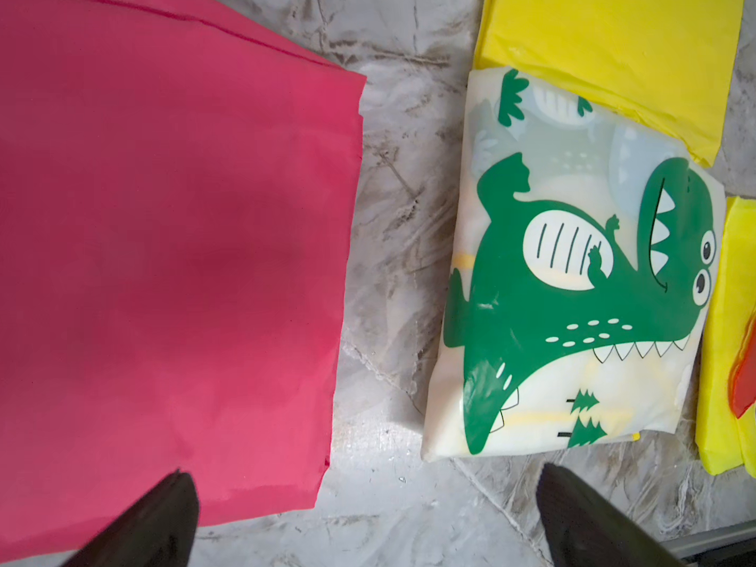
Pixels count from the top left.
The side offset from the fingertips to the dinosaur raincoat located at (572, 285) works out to 0.119 m to the right.
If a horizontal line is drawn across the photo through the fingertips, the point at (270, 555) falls below it.
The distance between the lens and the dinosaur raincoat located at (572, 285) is 0.210 m.
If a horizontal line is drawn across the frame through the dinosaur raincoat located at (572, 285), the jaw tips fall below it.
